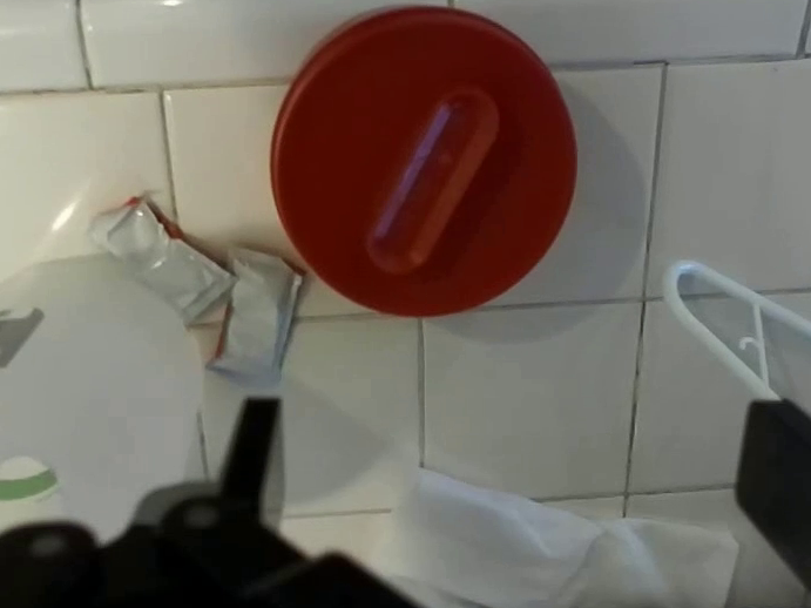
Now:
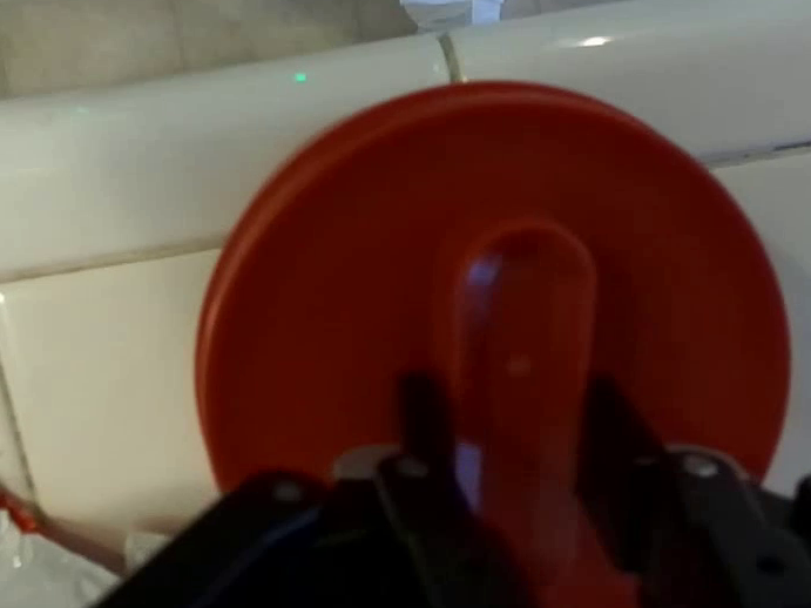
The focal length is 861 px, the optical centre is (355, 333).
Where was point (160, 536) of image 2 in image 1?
[248, 251]
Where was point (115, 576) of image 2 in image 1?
[223, 271]
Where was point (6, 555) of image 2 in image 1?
[160, 250]
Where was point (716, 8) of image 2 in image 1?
out of view
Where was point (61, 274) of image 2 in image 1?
[209, 88]
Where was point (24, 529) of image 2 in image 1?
[171, 236]
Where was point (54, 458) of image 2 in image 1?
[191, 198]
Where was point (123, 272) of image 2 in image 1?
[245, 91]
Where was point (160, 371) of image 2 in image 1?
[258, 153]
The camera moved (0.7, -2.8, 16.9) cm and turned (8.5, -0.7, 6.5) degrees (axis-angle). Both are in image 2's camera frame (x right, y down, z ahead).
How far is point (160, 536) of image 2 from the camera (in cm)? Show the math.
Same point in image 1: (248, 251)
Lens distortion: small
With the camera's turn undone = (248, 251) rotated by (-8.5, 0.7, -6.5) degrees = (258, 391)
Disparity in y = 391 - 536 = -145 px
Pixels from centre = 391 - 333 = 58 px
Depth = (focal length * move down - pixels from centre * move ahead) / disparity = (861 * (-2.8) - 58 * 16.9) / (-145) = (-2410.8 - 980.2) / (-145) = -3391 / (-145) = 23.4 cm
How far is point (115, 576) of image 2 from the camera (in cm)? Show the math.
Same point in image 1: (223, 271)
Lens distortion: small
With the camera's turn undone = (223, 271) rotated by (-8.5, 0.7, -6.5) degrees = (235, 413)
Disparity in y = 413 - 576 = -163 px
Pixels from centre = 413 - 333 = 80 px
Depth = (focal length * move down - pixels from centre * move ahead) / disparity = (861 * (-2.8) - 80 * 16.9) / (-163) = (-2410.8 - 1352) / (-163) = -3762.8 / (-163) = 23.1 cm
